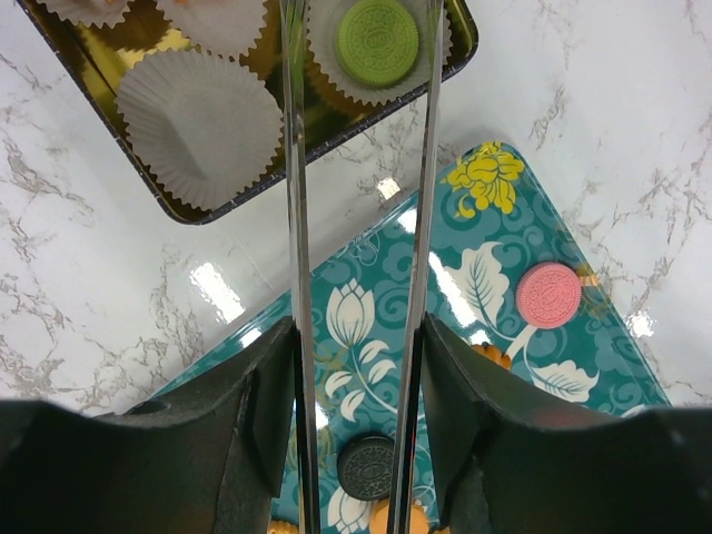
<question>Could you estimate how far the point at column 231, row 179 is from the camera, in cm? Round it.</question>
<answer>22 centimeters</answer>
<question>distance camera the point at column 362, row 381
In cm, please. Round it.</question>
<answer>29 centimeters</answer>
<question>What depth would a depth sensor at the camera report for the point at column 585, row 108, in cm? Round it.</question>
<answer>27 centimeters</answer>
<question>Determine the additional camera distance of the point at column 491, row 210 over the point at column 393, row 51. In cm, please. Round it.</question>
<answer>4 centimeters</answer>
